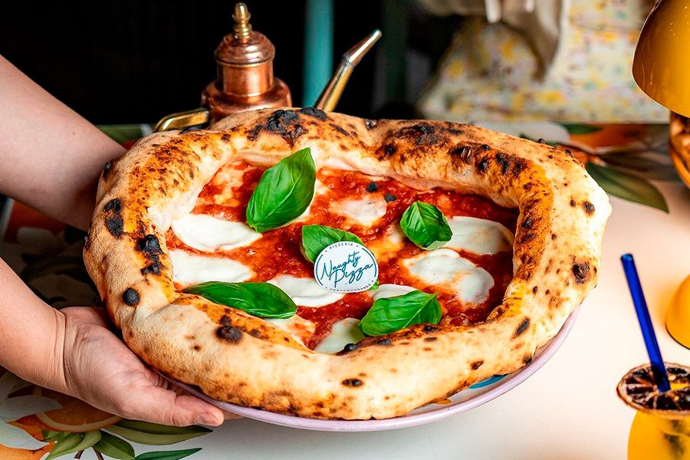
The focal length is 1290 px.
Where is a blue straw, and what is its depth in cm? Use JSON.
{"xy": [645, 323], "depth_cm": 76.9}
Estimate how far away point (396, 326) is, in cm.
86.2
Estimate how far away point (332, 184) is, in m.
1.024
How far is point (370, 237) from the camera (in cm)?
97.7
